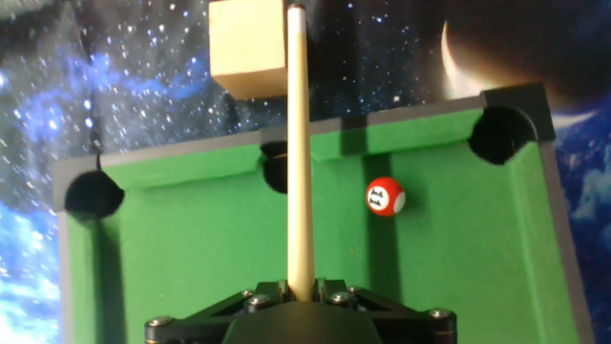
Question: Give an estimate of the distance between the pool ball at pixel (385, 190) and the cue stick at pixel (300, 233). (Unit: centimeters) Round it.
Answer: 11 cm

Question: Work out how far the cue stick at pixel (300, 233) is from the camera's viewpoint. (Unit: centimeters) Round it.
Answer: 18 cm

